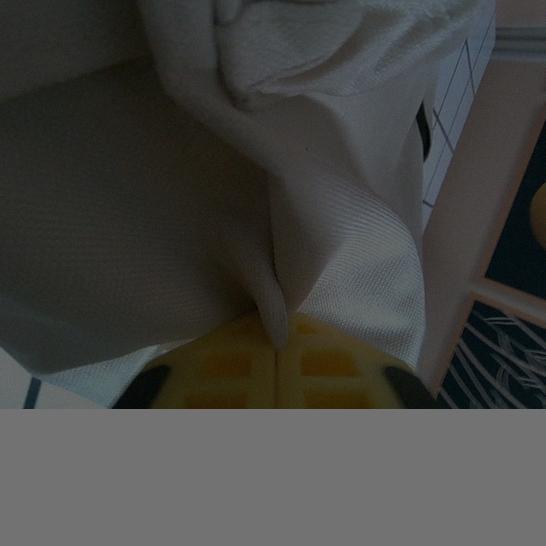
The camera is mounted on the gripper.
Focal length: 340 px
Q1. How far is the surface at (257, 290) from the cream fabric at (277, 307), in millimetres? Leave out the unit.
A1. 6

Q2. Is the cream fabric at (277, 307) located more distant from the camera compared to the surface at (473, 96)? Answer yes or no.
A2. No.

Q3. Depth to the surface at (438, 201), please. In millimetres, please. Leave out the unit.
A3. 633

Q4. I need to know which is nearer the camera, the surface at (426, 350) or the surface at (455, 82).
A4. surface at (455, 82)

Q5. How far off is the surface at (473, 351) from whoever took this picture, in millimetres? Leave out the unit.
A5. 589

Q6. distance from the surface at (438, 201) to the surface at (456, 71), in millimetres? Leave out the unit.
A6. 274

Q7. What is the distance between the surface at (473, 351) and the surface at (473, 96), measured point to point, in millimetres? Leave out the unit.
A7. 442

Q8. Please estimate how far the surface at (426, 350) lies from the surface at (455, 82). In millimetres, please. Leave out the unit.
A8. 472

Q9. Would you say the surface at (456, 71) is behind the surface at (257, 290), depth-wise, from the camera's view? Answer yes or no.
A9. Yes.

